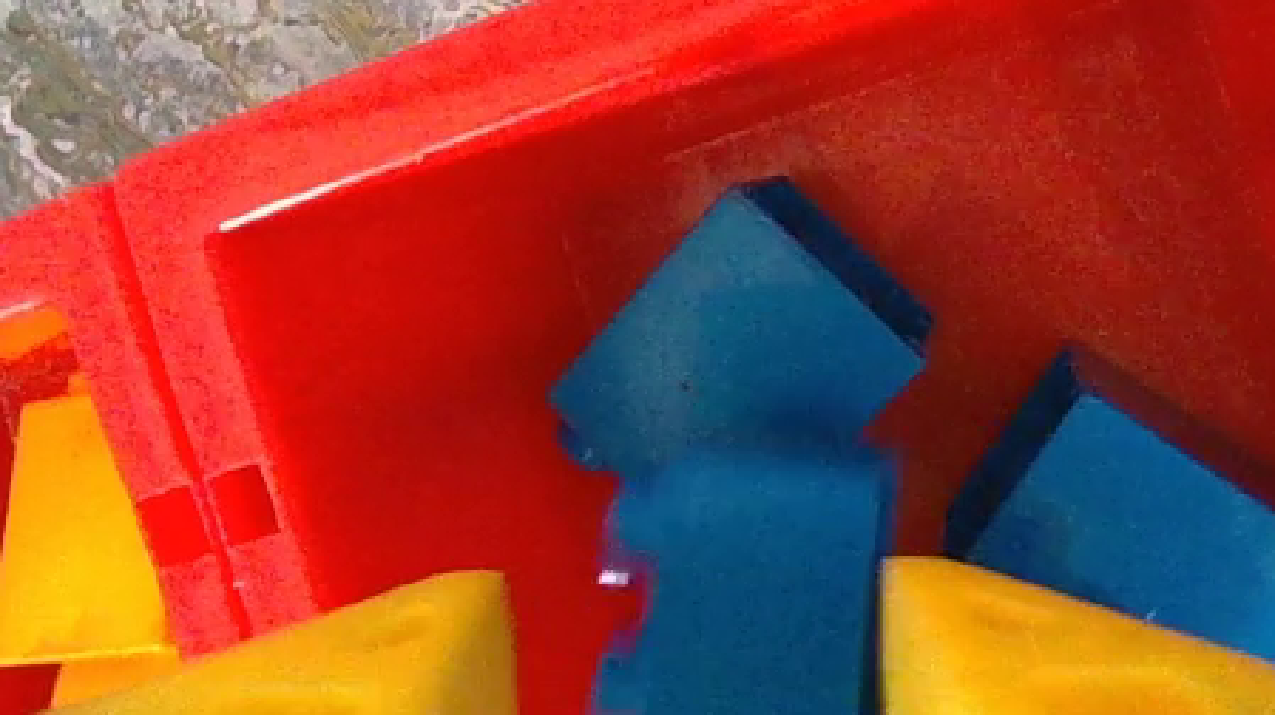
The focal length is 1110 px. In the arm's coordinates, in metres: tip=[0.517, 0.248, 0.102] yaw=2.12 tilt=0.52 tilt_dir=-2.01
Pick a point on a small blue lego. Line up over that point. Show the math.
Small blue lego: pixel (768, 339)
Going straight down, the gripper lands at: (733, 574)
Error right in the picture ≈ -0.004 m
Error up in the picture ≈ 0.019 m
Picture right, in the arm's axes = (cos(yaw), sin(yaw)) = (cos(2.12), sin(2.12)) = (-0.522, 0.853)
Picture up, in the arm's axes = (-sin(yaw), cos(yaw)) = (-0.853, -0.522)
Move = error right × picture right + error up × picture up = -0.004 × (-0.522, 0.853) + 0.019 × (-0.853, -0.522) = (-0.014, -0.013) m
New position = tip + move = (0.517, 0.248) + (-0.014, -0.013) = (0.503, 0.235) m
Length of the move = √((-0.014)² + (-0.013)²) = 0.019 m
Already lined up (within 0.02 m)? 0.019 < 0.02, so yes
